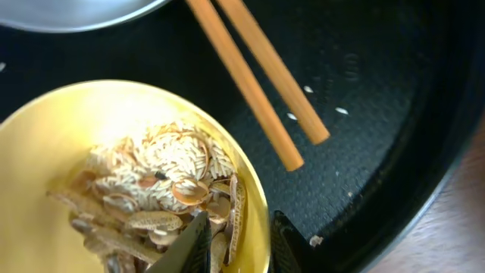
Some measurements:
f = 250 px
[request] whats the distance to the bowl at <92, 120> from the gripper fingers
(Unit: inches)
[reply] 3
[request] Can you confirm the jaws are lined up with the scraps at <167, 174> to within 2 in?
[reply] yes
[request] What's the range from the camera to the scraps at <167, 174> (inches)?
[reply] 5
